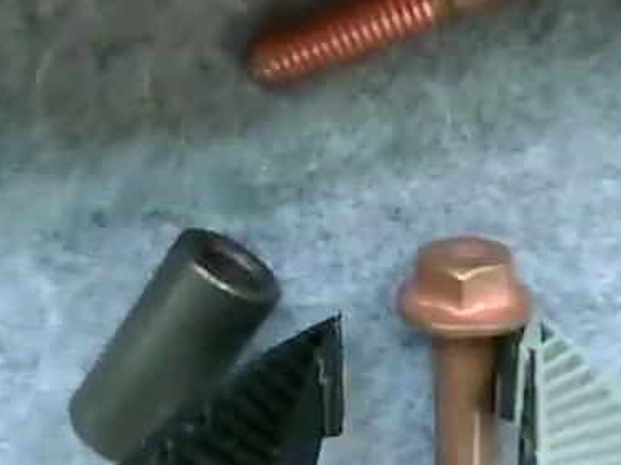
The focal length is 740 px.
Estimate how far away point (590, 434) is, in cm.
9.5
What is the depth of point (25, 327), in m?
0.12
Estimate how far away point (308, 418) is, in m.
0.11
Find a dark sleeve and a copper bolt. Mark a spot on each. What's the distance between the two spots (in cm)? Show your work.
Dark sleeve: pixel (175, 343), depth ≈ 10.7 cm
Copper bolt: pixel (466, 325), depth ≈ 10.7 cm
Gap in the image plane ≈ 4.2 cm
Depth gap = 10.7 - 10.7 = 0.0 cm
Distance = √(gap in the image plane² + depth gap²) = √(4.2² + 0.0²) = 4.2 cm
